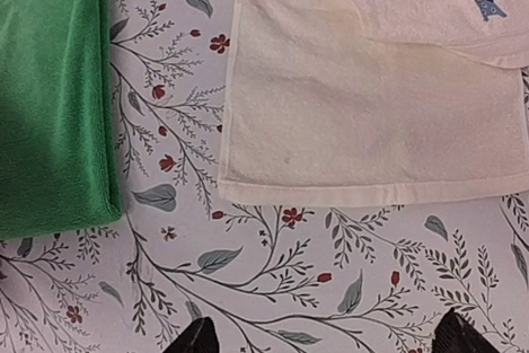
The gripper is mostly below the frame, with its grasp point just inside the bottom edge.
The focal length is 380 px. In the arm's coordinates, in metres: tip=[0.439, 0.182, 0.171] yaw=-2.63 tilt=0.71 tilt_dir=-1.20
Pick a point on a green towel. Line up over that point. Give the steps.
Green towel: pixel (38, 150)
Going straight down, the gripper lands at: (299, 278)
Error right in the image ≈ -0.197 m
Error up in the image ≈ 0.083 m
Image right, in the arm's axes = (cos(yaw), sin(yaw)) = (cos(-2.63), sin(-2.63)) = (-0.872, -0.490)
Image up, in the arm's axes = (-sin(yaw), cos(yaw)) = (0.490, -0.872)
Move = error right × image right + error up × image up = -0.197 × (-0.872, -0.490) + 0.083 × (0.490, -0.872) = (0.212, 0.024) m
Target = tip + move = (0.439, 0.182) + (0.212, 0.024) = (0.651, 0.206) m
Length of the move = √(0.212² + 0.024²) = 0.213 m
Already lined up (within 0.02 m)? 0.213 ≥ 0.02, so no
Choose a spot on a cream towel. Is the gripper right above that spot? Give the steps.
Cream towel: pixel (369, 97)
Going straight down, the gripper lands at: (299, 278)
Error right in the image ≈ 0.053 m
Error up in the image ≈ 0.130 m
Image right, in the arm's axes = (cos(yaw), sin(yaw)) = (cos(-2.63), sin(-2.63)) = (-0.872, -0.490)
Image up, in the arm's axes = (-sin(yaw), cos(yaw)) = (0.490, -0.872)
Move = error right × image right + error up × image up = 0.053 × (-0.872, -0.490) + 0.130 × (0.490, -0.872) = (0.017, -0.139) m
Target = tip + move = (0.439, 0.182) + (0.017, -0.139) = (0.456, 0.043) m
Length of the move = √(0.017² + (-0.139)²) = 0.140 m
Lined up (within 0.02 m)? 0.140 ≥ 0.02, so no
